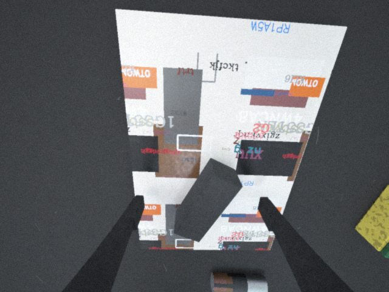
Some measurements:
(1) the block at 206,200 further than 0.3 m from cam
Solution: nope
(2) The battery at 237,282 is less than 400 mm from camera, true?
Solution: yep
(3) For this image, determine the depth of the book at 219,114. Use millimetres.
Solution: Close to 135 mm.
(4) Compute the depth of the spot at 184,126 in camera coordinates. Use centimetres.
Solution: Around 13.8 cm.
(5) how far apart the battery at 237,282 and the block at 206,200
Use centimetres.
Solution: Looks like 16.1 cm.
